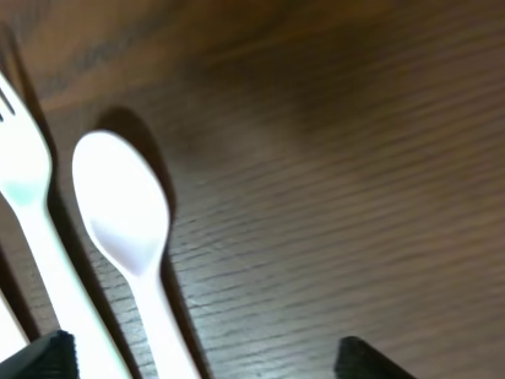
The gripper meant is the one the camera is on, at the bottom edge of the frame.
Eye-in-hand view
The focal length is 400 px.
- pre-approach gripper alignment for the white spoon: left 3 cm, up 1 cm
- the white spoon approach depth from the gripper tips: 7 cm
